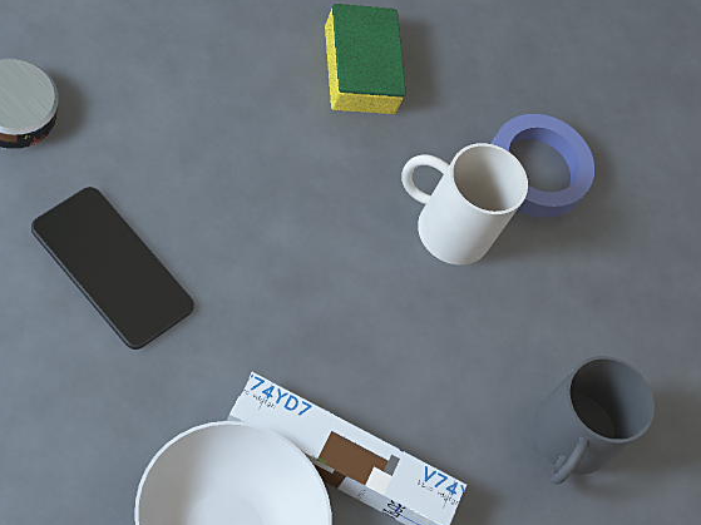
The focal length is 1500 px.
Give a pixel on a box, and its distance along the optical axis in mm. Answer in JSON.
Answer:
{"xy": [354, 457], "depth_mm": 1324}

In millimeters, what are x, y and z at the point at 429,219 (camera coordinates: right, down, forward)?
(76, -41, 1458)

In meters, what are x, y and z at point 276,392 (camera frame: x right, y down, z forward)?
(-0.066, 0.116, 1.333)

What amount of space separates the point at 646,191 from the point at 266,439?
1.711 ft

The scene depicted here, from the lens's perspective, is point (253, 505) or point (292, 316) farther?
point (292, 316)

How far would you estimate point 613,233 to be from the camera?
5.068 feet

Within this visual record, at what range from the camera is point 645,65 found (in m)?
1.655

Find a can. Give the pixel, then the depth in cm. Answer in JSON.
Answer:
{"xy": [11, 103], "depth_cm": 140.1}

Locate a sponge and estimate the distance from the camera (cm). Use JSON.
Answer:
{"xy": [364, 59], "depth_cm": 151.8}

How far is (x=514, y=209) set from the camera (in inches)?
55.21

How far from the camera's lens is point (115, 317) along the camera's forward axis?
4.459 feet

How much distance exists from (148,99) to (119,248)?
17.4 centimetres

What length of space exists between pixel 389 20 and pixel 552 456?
1.564 feet

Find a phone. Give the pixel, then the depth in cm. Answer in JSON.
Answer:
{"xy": [112, 267], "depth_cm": 138.0}

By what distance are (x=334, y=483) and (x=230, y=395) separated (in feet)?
0.405

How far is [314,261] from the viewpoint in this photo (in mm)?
1445

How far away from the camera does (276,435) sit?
130.2 centimetres

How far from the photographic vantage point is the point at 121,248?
4.565ft

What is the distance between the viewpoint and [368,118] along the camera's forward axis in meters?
1.535
